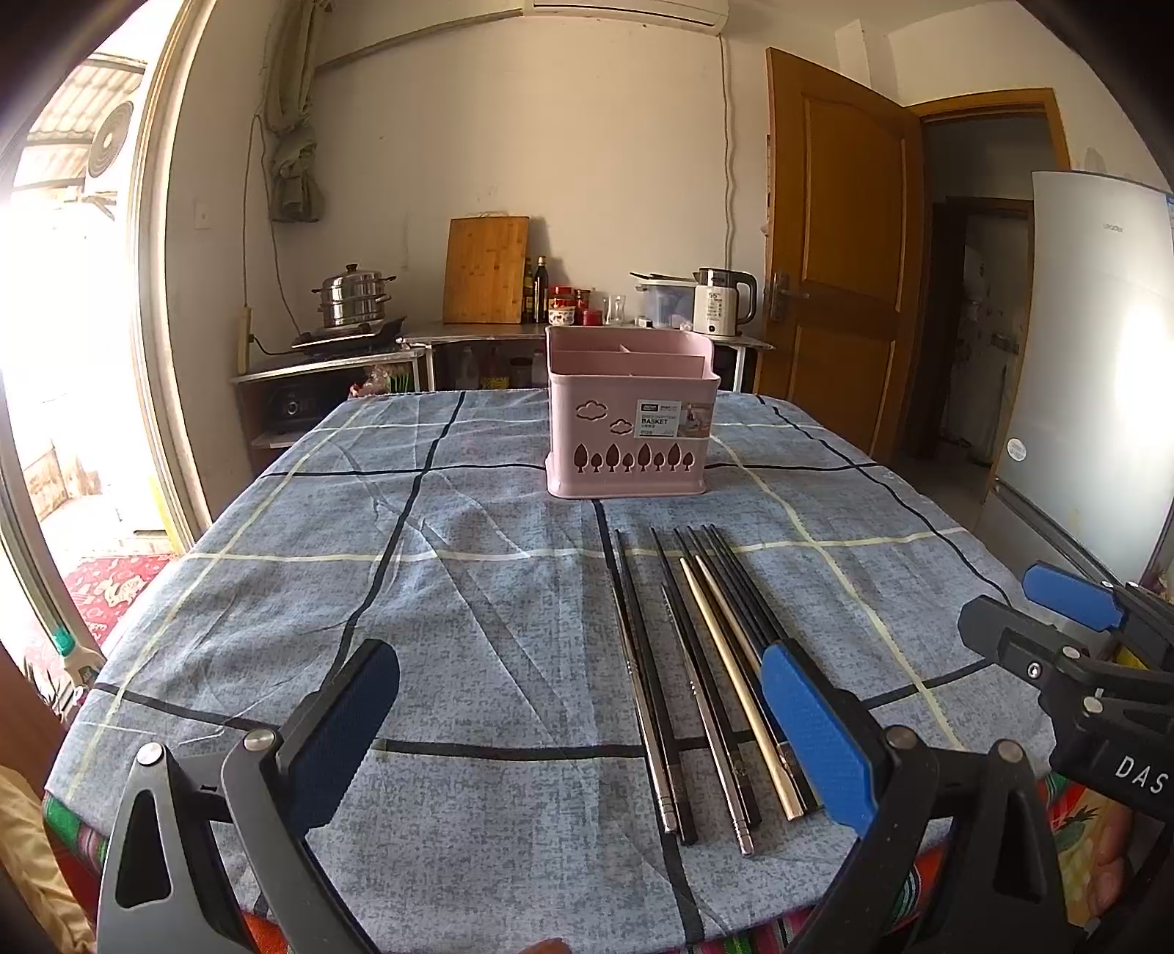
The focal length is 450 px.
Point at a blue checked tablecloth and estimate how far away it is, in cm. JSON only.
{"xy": [456, 588], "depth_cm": 28.0}
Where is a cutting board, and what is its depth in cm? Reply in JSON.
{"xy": [485, 268], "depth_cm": 150.6}
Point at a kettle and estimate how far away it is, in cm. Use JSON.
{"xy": [723, 301], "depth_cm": 126.7}
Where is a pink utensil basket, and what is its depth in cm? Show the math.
Location: (632, 423)
Edge pixels: (550, 411), (712, 413)
Span in pixels = sqrt((712 - 550)^2 + (413 - 411)^2) = 162 px
Real span ≈ 14.1 cm
Distance = focal length * real span / span in pixels = 450 * 14.1 / 162 = 39.2 cm
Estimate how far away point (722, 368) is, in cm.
162.7
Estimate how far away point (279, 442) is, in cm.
133.8
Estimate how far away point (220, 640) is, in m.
0.214
